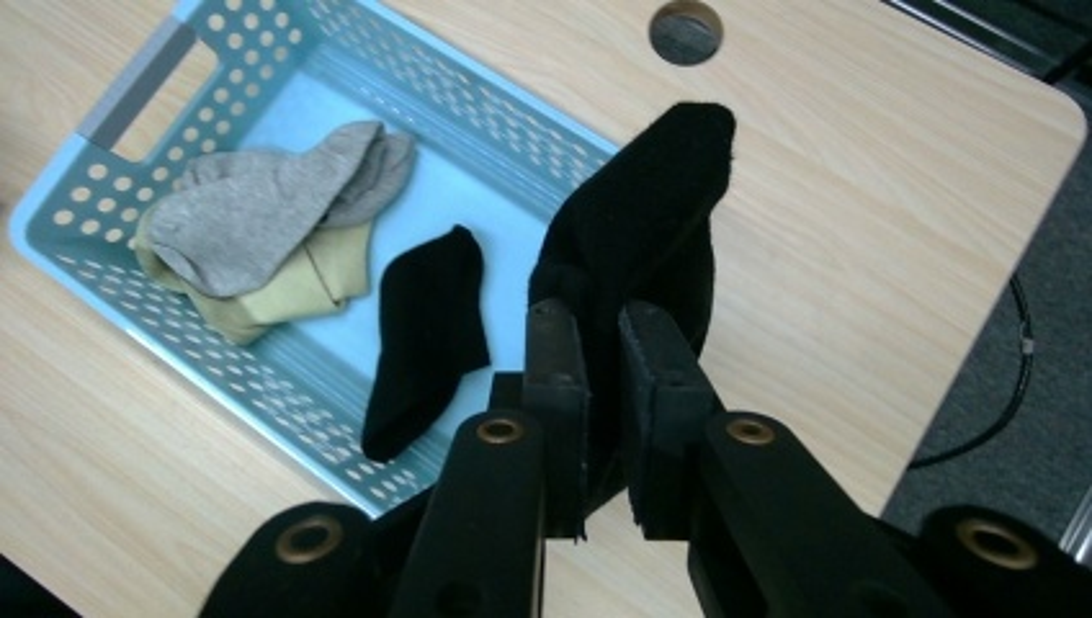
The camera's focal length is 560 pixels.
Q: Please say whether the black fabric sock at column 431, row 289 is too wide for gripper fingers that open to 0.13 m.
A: no
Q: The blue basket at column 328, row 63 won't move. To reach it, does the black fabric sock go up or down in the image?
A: up
